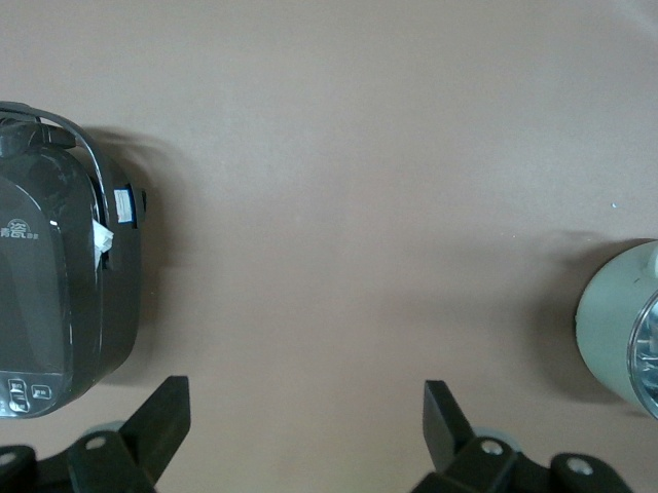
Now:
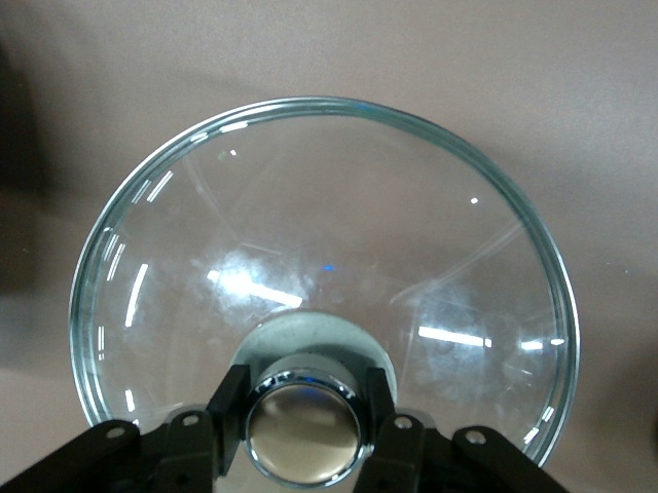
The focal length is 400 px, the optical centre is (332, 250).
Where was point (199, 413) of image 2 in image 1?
on the gripper
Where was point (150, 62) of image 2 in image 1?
[225, 171]
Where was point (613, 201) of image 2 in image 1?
[491, 198]
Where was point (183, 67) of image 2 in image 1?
[243, 171]
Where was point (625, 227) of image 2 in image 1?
[503, 211]
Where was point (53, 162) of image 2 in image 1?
[172, 236]
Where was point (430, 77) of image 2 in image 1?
[373, 152]
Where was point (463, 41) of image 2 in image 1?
[385, 132]
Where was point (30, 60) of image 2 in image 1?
[162, 182]
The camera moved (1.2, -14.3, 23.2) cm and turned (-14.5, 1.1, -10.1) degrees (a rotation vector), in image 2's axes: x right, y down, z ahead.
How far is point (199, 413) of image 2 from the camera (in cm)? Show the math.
Match in image 1: it moves with the camera, so can't triangulate
Estimated depth ≈ 11.9 cm
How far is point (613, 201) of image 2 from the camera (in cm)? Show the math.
Match in image 1: (491, 198)
Lens distortion: small
Without the rotation = (491, 198) rotated by (14.5, -1.1, 10.1) degrees = (507, 121)
Parallax in x = 507 − 613 = -106 px
Pixels from centre = 507 − 332 = 175 px
Depth = (focal length × move right − pixels from centre × move ahead) / parallax = (400 × 1.2 − 175 × 23.2) / (-106) = (480 − 4060) / (-106) = -3580 / (-106) = 33.8 cm
